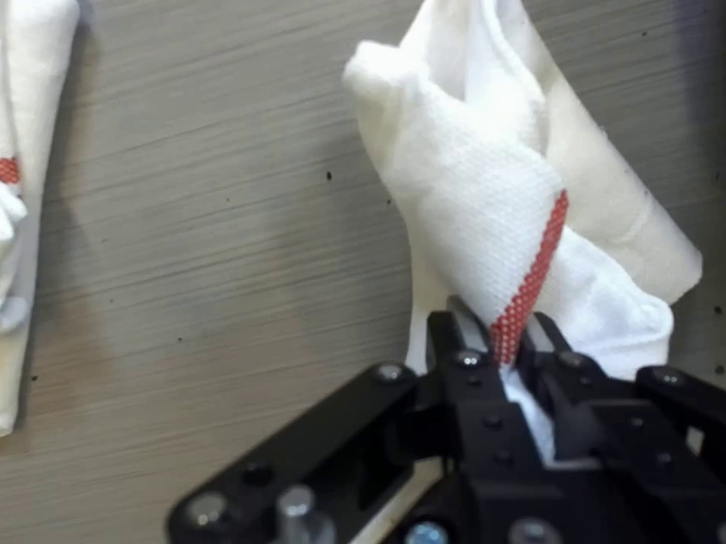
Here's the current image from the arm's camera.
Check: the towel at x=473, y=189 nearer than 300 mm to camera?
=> Yes
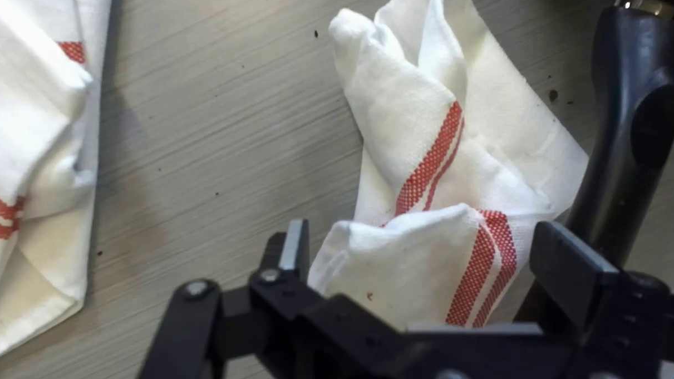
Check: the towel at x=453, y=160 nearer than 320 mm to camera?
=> Yes
